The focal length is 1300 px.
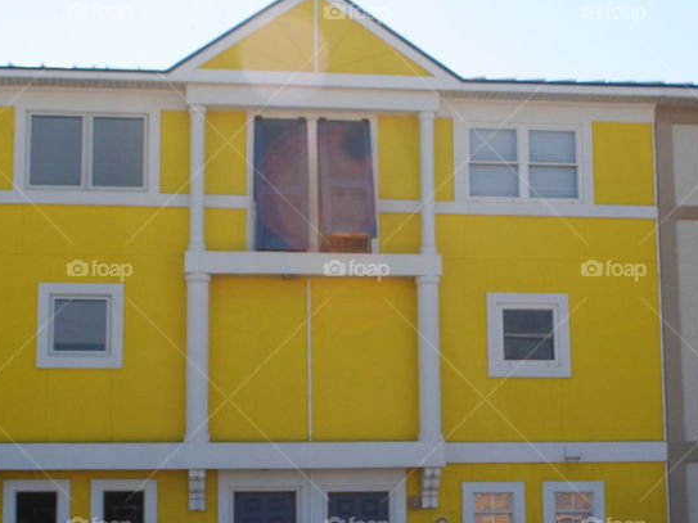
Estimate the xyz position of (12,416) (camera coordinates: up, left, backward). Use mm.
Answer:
(-2295, 4972, -19034)

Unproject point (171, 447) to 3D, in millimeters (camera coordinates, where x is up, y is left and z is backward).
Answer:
(-2728, 2597, -18897)

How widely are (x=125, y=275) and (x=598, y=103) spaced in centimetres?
804

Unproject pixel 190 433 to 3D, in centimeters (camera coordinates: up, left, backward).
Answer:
(-254, 233, -1903)

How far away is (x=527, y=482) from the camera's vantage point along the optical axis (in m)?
20.1

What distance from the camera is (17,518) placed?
19.0 metres

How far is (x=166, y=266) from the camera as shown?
19736mm

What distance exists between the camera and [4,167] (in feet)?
64.7

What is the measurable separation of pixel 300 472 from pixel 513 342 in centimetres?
396

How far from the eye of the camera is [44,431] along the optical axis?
1905 cm

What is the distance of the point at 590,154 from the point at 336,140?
4.19m

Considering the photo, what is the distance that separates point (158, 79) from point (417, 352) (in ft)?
18.9

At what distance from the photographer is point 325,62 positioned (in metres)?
20.2

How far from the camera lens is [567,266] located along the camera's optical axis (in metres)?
20.7

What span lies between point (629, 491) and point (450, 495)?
9.42ft

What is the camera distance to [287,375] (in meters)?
19.7

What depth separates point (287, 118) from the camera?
66.3ft

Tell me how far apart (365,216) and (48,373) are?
531cm
